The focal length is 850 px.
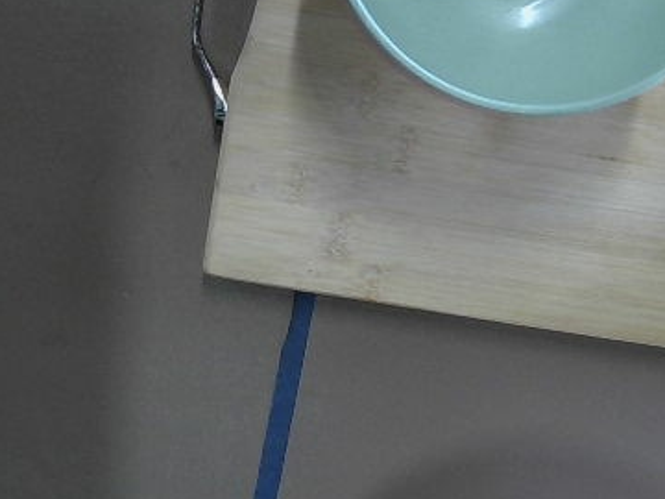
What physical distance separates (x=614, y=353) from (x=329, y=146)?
0.489 feet

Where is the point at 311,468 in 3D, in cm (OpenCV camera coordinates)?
(-0.9, 9.2, 36.3)

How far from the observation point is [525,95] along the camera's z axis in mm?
272

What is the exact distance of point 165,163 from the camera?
339 millimetres

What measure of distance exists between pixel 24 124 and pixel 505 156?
0.191 m

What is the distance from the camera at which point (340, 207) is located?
1.113ft

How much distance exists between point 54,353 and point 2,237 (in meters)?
0.051

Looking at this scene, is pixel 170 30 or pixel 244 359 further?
pixel 244 359

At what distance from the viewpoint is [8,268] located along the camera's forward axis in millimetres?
342

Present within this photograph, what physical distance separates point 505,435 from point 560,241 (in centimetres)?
8.6

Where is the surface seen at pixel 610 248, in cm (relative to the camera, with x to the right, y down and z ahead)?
(11.3, -0.1, 35.1)

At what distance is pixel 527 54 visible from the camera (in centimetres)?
29.9

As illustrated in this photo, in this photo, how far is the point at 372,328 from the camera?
13.97 inches

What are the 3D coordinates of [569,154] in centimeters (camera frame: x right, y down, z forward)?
(9.5, -3.8, 34.3)

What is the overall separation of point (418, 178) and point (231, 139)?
0.247ft

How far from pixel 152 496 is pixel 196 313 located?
8.0 cm

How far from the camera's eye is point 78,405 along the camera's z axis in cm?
35.2

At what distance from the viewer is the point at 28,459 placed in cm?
35.4

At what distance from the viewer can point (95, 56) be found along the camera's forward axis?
0.331 metres
